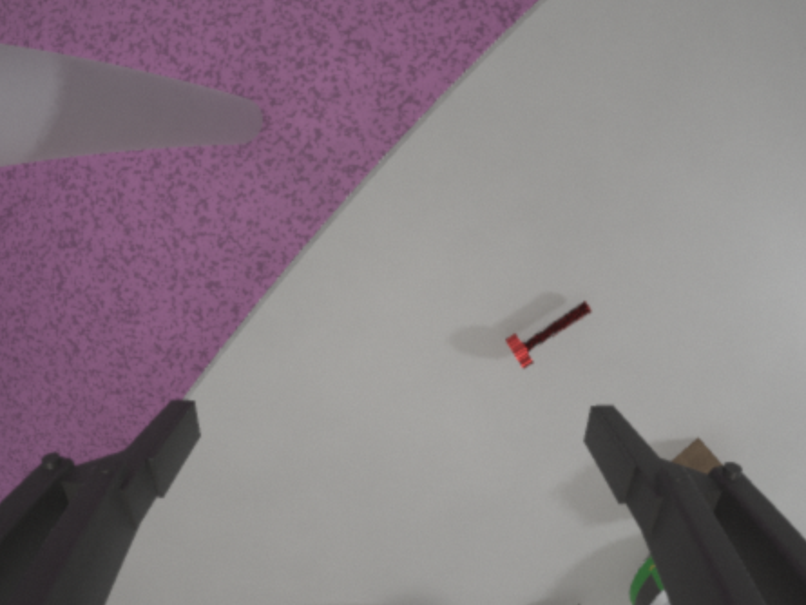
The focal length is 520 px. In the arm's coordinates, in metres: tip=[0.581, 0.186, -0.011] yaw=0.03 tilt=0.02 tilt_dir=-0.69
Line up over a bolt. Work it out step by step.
Bolt: at (544, 334)
Where the gripper would land: (390, 315)
Gap right in the image: about 0.061 m
Gap up in the image: about -0.005 m
Image right, in the arm's axes = (cos(yaw), sin(yaw)) = (cos(0.03), sin(0.03)) = (1.000, 0.030)
Image up, in the arm's axes = (-sin(yaw), cos(yaw)) = (-0.030, 1.000)
Move = gap right * image right + gap up * image up = 0.061 * (1.000, 0.030) + (-0.005) * (-0.030, 1.000) = (0.061, -0.003) m
Goal = tip + move = (0.581, 0.186) + (0.061, -0.003) = (0.642, 0.183) m
Distance to move = sqrt(0.061^2 + (-0.003)^2) = 0.061 m
Lined up to begin with (within 0.02 m)? 0.061 >= 0.02, so no
